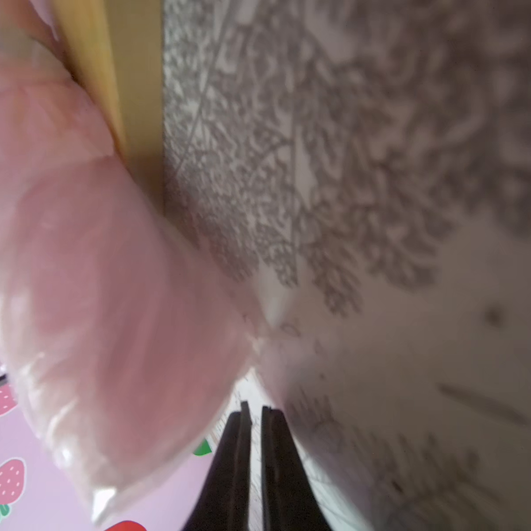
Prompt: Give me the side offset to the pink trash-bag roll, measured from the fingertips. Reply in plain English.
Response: About 6.0 cm left, I think.

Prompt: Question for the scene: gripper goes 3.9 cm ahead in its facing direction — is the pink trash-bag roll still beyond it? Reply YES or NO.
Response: NO.

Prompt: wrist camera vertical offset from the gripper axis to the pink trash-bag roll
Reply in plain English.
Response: Jog 8.3 cm up.

